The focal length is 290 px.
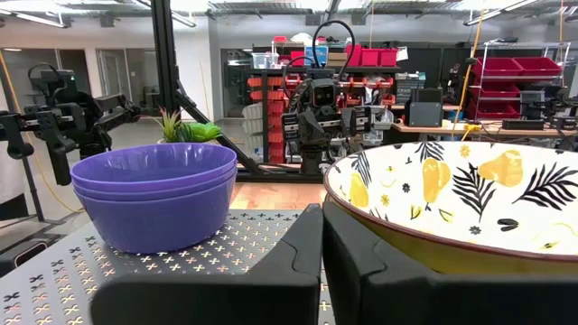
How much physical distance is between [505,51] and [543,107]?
154.6 centimetres

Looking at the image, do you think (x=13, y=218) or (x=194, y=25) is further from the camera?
(x=194, y=25)

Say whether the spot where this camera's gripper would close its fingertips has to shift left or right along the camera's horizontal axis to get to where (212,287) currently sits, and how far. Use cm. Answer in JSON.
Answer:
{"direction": "left", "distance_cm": 2.0}

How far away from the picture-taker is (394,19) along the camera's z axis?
15.595ft

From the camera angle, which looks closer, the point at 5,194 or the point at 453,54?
the point at 5,194

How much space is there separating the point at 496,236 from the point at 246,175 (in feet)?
2.144

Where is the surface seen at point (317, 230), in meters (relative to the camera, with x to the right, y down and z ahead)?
(0.007, 0.018, 0.078)

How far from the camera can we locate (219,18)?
5.034 meters

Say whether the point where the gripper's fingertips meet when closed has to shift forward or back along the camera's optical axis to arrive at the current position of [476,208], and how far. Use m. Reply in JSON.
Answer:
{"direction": "forward", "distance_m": 0.074}

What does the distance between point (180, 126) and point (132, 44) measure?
17.526 feet

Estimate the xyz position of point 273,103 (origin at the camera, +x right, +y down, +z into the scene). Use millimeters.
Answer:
(-161, -579, 2722)

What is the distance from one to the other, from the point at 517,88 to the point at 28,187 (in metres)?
5.399

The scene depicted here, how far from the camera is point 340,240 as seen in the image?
0.075 metres

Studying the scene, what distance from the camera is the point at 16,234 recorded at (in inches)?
86.96

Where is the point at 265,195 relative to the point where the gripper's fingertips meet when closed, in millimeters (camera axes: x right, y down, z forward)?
(-70, 53, 580)

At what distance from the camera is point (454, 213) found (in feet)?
0.601

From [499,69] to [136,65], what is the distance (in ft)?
18.208

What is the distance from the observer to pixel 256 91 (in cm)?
281.0

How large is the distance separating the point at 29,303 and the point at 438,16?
226.71 inches

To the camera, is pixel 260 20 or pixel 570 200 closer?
pixel 570 200

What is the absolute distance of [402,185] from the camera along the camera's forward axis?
180mm

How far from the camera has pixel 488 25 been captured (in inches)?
180.31

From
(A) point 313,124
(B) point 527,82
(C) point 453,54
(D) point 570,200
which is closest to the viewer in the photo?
(D) point 570,200

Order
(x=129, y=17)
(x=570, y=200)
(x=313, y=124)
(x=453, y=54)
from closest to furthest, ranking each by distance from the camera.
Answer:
(x=570, y=200) < (x=313, y=124) < (x=453, y=54) < (x=129, y=17)

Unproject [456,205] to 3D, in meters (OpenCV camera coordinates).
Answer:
(0.107, 0.026, 0.185)

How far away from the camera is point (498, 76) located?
11.975 feet

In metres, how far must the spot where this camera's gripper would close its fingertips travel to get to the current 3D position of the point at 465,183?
0.129
